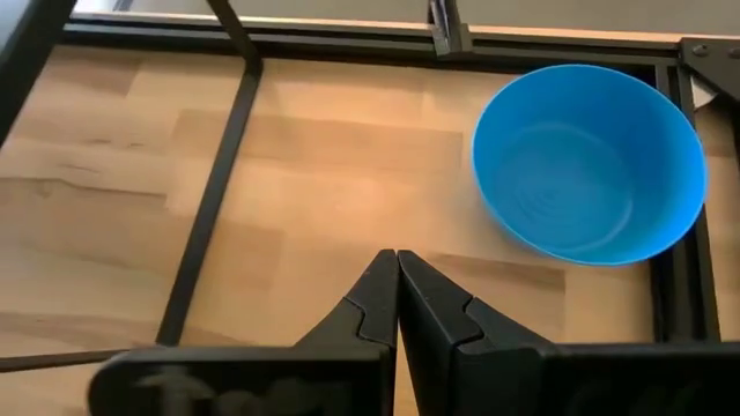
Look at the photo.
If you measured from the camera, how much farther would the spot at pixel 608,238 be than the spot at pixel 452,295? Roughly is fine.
155 millimeters

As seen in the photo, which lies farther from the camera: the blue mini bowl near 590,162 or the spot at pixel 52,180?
the spot at pixel 52,180

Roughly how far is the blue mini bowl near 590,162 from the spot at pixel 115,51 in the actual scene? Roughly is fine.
405 millimeters

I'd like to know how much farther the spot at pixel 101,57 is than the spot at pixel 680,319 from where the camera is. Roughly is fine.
135 millimeters

